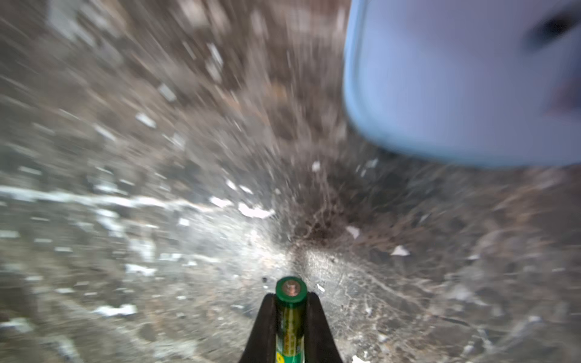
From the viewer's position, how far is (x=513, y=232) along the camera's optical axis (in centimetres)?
10.7

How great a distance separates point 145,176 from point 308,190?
99 millimetres

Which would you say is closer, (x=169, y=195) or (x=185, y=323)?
(x=169, y=195)

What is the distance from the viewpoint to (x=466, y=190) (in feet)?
0.345

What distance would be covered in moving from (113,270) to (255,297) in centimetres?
10.1

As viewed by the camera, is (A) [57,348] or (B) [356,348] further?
(A) [57,348]

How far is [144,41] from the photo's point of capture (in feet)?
0.350

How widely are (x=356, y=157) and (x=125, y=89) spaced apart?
0.132 metres

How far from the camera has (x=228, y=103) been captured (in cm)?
10.9

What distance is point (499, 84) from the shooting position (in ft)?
0.307

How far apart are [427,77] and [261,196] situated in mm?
100

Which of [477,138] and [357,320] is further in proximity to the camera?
[357,320]

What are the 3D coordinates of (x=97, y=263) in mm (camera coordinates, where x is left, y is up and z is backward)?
(133, -50, -142)

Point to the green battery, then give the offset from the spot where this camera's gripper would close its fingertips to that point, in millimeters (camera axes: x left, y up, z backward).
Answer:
[290, 314], offset (-1, 2, 12)

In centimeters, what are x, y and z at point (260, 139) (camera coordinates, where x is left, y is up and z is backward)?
(1.5, 2.4, -11.1)

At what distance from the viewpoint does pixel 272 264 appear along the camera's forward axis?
0.127 m

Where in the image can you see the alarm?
(455, 79)

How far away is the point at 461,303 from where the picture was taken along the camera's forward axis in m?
0.119

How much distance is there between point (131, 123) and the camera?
0.117m
